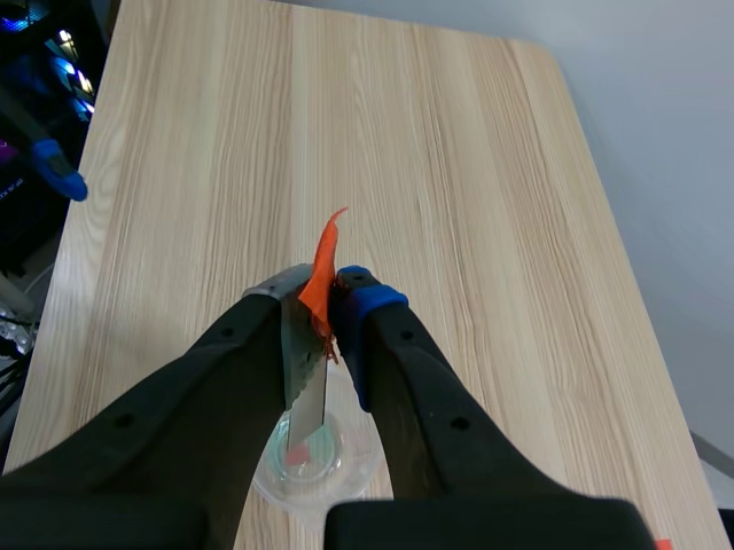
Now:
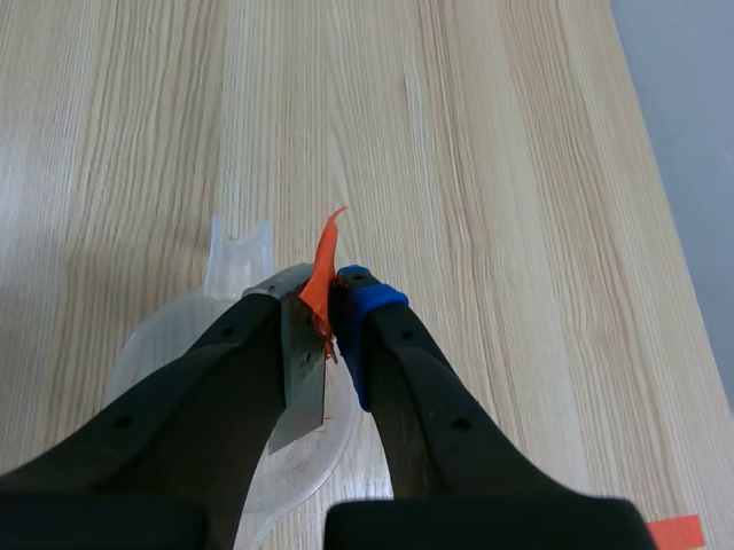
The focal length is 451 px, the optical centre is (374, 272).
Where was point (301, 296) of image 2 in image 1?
on the gripper
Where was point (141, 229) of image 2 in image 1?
hidden
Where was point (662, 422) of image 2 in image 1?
[635, 462]
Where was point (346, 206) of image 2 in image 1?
hidden
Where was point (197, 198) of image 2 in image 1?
hidden
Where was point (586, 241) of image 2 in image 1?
[566, 316]
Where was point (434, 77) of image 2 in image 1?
[439, 195]
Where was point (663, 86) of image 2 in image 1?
[640, 172]
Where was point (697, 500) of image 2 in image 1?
[669, 528]
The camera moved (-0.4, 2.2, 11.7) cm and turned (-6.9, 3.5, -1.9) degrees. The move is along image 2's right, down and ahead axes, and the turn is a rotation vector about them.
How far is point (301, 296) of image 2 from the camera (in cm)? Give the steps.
In image 1: it moves with the camera, so can't triangulate
Depth ≈ 11.0 cm
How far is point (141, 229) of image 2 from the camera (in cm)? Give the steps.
In image 1: hidden, so can't triangulate
Depth ≈ 27.6 cm
